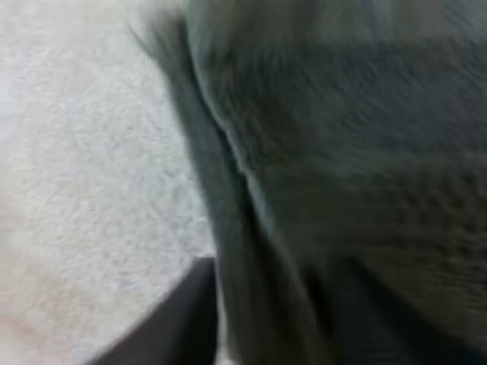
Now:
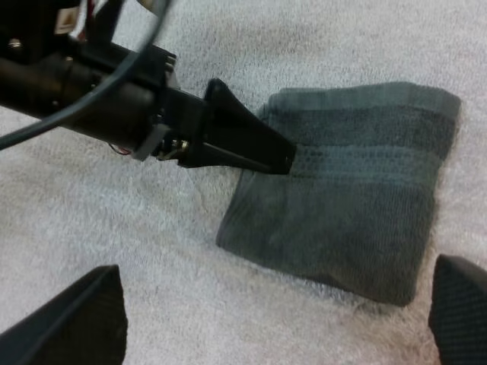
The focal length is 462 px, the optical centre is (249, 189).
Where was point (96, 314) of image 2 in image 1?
on the gripper
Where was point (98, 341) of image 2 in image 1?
on the gripper
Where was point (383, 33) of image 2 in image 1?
out of view
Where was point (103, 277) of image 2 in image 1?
on the gripper
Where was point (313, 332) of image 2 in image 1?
out of view
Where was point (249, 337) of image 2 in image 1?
out of view
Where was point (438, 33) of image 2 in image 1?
out of view
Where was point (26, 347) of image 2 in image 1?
on the gripper
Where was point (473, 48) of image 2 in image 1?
out of view
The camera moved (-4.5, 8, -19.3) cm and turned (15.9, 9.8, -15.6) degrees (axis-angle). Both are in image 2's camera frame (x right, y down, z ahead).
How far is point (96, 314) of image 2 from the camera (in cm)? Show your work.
Same point in image 1: it moves with the camera, so can't triangulate
Depth by eye ≈ 9.3 cm
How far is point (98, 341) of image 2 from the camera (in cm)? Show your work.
Same point in image 1: it moves with the camera, so can't triangulate
Depth by eye ≈ 9.3 cm
